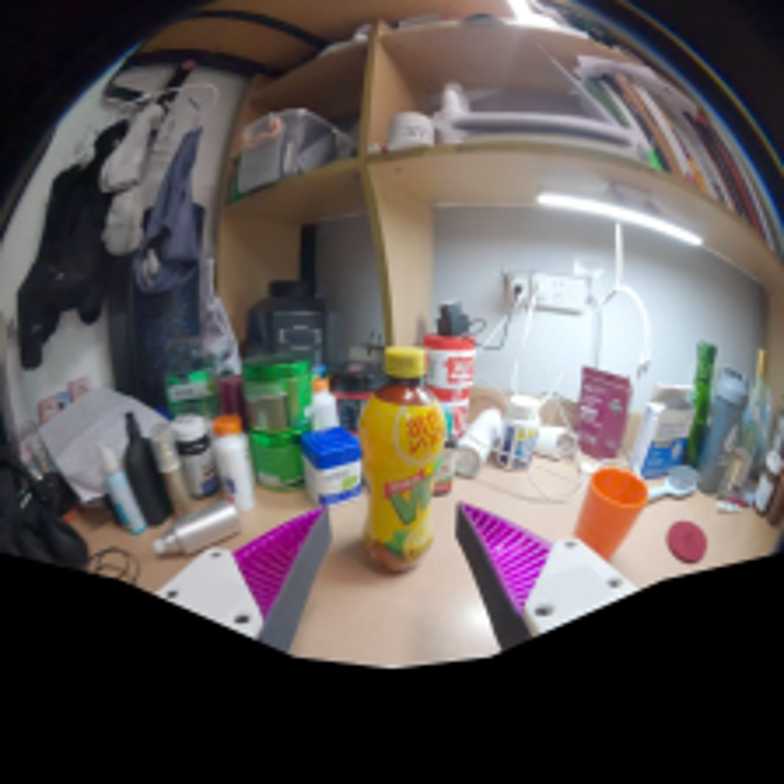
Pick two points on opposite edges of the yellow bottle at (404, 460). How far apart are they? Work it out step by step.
Real size ≈ 5.6 cm
Endpoints: (365, 460), (439, 460)
Size in pixels = 439 - 365 = 74 px
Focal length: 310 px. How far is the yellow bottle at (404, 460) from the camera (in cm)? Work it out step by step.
Depth = focal length · real size / size in pixels = 310 · 5.6 / 74 = 23.5 cm
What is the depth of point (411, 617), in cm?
20.9
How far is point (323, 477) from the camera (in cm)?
34.4
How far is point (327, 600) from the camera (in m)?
0.22
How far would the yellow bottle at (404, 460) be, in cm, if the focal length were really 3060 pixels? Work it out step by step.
Depth = focal length · real size / size in pixels = 3060 · 5.6 / 74 = 231.6 cm
